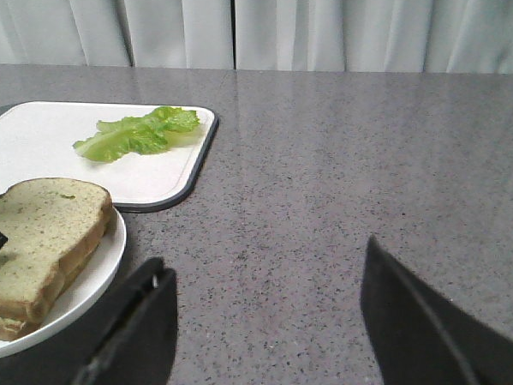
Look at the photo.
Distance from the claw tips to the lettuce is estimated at 43.2 cm.
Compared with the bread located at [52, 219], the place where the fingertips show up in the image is lower.
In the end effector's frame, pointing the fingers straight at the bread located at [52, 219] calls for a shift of 17.5 cm left and 9.2 cm down.
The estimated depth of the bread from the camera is 35.2 cm.
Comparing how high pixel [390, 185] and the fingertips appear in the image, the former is higher.
